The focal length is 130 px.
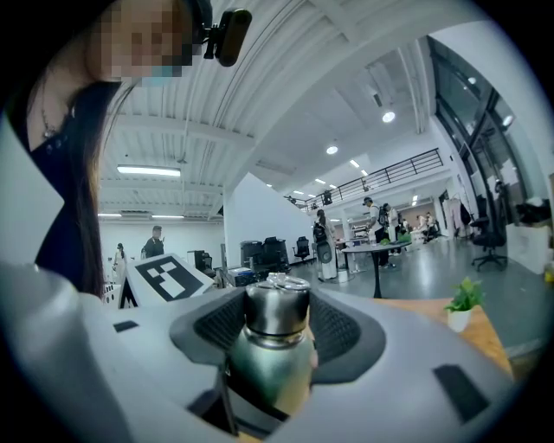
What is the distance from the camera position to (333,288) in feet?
6.79

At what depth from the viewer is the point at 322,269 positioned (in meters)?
2.70

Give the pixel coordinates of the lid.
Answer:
(277, 302)

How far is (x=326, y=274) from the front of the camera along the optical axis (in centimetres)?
262.0
